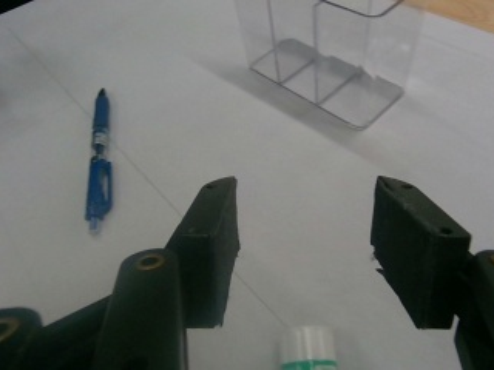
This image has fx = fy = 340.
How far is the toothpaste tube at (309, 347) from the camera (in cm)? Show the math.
True span ≈ 2.4 cm
Opposite edges: (280, 347), (334, 347)
Span in pixels = 334 - 280 = 54 px
Depth = focal length · true span / span in pixels = 340 · 2.4 / 54 = 15.1 cm
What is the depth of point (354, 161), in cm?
22.8
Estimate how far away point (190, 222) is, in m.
0.076
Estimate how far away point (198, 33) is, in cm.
34.6
